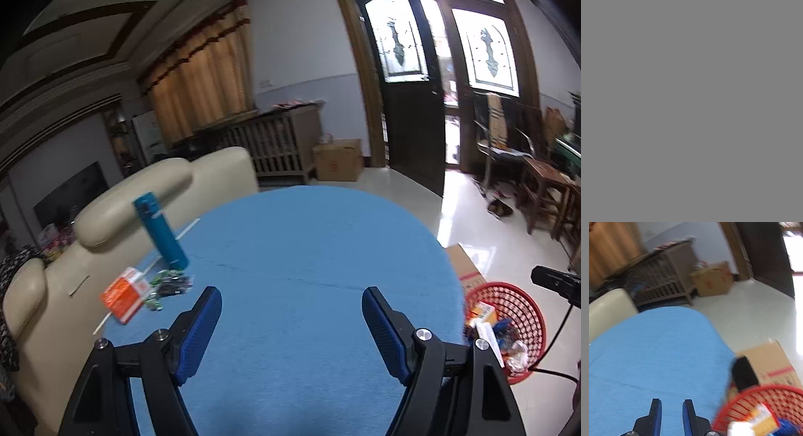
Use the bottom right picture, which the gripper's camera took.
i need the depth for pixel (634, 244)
2.7 m.
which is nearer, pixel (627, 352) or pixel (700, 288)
Pixel (627, 352).
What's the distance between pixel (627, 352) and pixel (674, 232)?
2.5 m.
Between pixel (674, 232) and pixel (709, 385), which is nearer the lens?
Pixel (709, 385).
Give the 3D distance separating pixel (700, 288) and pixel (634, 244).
1.6 m.
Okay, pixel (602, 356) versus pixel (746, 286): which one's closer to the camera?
Pixel (602, 356).
